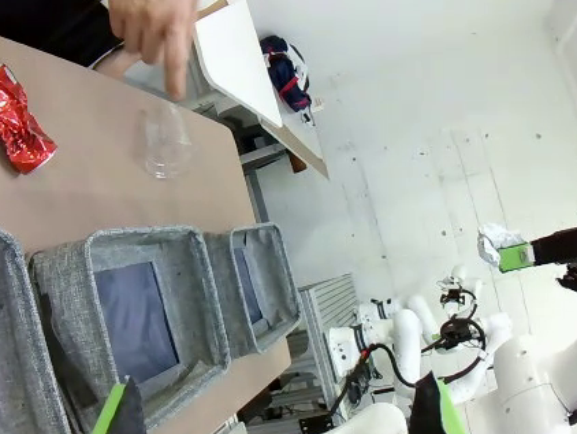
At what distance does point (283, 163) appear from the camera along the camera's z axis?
3945 mm

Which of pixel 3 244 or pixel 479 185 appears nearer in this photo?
pixel 3 244

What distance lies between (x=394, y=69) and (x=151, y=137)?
3264 mm

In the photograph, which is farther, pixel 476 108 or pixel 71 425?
pixel 476 108

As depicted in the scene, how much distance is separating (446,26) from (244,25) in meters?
2.12

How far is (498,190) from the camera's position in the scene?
3504mm

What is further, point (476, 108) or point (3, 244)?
point (476, 108)

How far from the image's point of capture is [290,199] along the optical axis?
3.93 m

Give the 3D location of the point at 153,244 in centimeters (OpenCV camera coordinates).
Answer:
(-19.7, 3.9, 71.0)

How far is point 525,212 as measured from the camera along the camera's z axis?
11.302ft

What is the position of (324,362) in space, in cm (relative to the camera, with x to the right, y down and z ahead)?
(15.6, 59.7, 199.2)

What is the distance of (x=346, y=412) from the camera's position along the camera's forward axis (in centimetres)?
204.4

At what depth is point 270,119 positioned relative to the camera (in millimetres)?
1637

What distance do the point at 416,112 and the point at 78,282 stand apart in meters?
3.54

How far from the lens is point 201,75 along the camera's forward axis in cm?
151.5

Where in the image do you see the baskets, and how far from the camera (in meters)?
[25, 337], 0.379 meters

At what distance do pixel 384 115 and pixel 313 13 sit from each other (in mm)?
1195

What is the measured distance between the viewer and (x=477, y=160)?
11.646ft
